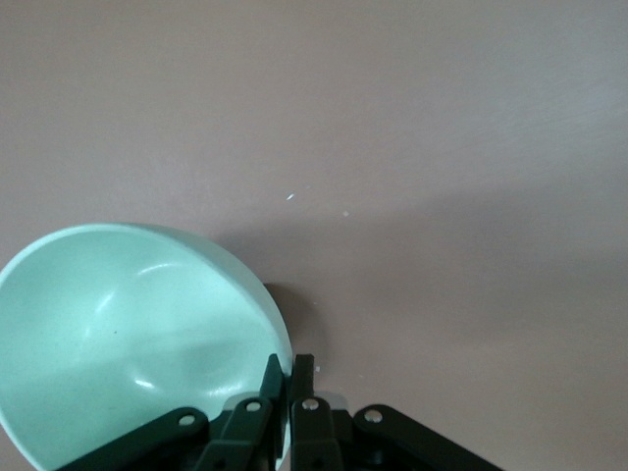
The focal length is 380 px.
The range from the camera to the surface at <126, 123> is 408 mm.
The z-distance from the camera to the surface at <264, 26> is 358 mm.
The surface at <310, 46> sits 352 mm from the camera.
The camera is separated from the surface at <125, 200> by 424 mm.
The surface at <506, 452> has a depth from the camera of 368 mm.
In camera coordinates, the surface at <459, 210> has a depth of 345 mm.
